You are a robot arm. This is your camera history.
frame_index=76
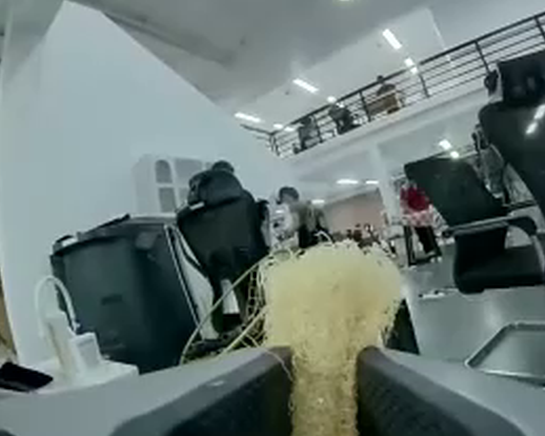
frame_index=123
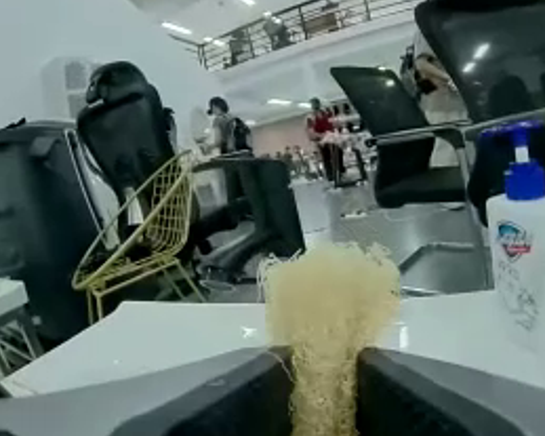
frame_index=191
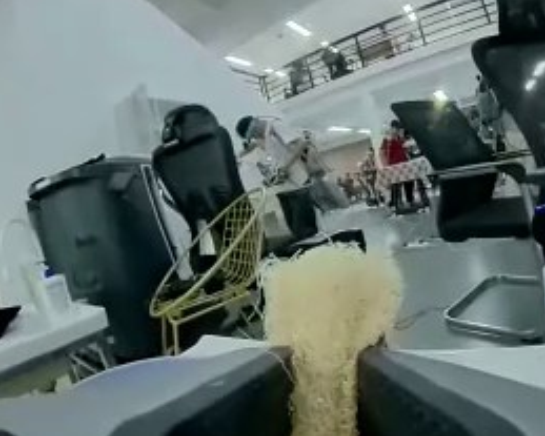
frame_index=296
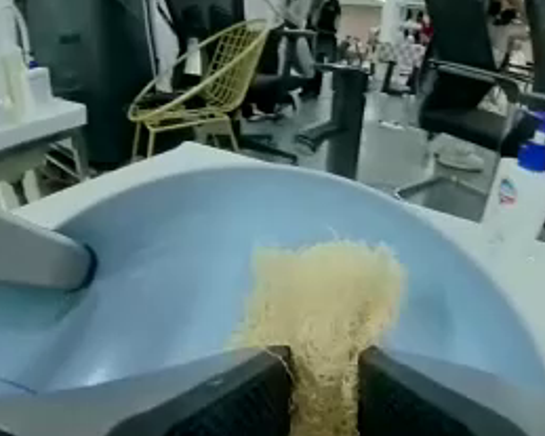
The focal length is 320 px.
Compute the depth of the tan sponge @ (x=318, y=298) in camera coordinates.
10 cm
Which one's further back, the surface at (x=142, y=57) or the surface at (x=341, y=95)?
The surface at (x=142, y=57)
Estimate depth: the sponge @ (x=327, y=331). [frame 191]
10 cm
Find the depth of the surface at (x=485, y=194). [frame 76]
127 cm
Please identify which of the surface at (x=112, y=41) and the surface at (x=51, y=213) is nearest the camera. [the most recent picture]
The surface at (x=51, y=213)
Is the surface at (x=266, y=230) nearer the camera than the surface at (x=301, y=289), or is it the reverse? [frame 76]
The surface at (x=301, y=289)
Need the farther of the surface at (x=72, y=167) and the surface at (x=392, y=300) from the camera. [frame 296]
The surface at (x=72, y=167)
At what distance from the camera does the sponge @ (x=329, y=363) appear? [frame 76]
10 cm
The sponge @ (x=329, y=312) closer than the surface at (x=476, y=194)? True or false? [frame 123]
True
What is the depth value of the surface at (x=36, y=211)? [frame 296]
41 cm
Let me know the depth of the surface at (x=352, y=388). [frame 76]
10 cm
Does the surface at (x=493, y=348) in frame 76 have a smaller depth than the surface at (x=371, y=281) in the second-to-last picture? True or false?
False
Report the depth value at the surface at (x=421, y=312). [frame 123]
27 cm
